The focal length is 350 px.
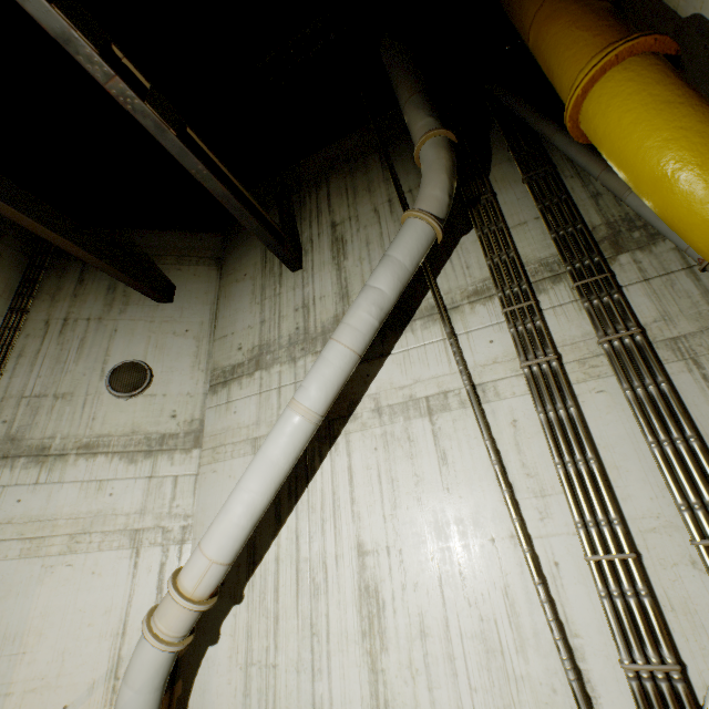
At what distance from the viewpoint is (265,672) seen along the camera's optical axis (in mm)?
4609

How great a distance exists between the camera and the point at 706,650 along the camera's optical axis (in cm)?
308

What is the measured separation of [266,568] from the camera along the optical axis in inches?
203

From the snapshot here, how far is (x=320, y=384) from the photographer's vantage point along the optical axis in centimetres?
445

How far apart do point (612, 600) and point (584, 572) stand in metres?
0.29

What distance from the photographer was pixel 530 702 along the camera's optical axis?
135 inches

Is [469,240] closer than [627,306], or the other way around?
[627,306]

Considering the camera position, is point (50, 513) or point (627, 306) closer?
point (627, 306)

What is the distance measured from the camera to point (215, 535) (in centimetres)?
425

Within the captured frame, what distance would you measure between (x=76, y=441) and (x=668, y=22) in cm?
1053

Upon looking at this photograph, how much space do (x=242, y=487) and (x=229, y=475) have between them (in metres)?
1.98

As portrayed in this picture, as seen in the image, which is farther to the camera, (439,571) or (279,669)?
(279,669)

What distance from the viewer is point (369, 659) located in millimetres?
4156

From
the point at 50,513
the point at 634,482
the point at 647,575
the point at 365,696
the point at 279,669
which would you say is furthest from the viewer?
the point at 50,513

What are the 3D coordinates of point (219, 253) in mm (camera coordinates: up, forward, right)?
(2538, 8875, -3370)

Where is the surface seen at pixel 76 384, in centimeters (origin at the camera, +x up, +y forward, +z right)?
(-59, 683, -535)

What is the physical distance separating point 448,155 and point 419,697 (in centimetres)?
663

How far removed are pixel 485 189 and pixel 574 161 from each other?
1261mm

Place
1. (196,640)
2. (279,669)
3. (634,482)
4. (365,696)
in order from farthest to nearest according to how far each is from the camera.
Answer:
1. (196,640)
2. (279,669)
3. (365,696)
4. (634,482)

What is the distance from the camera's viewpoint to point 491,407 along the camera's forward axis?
4.65 metres

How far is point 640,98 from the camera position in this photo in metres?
3.13

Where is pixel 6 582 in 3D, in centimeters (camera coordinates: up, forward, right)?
(-341, 532, -523)

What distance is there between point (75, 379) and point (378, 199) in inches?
272
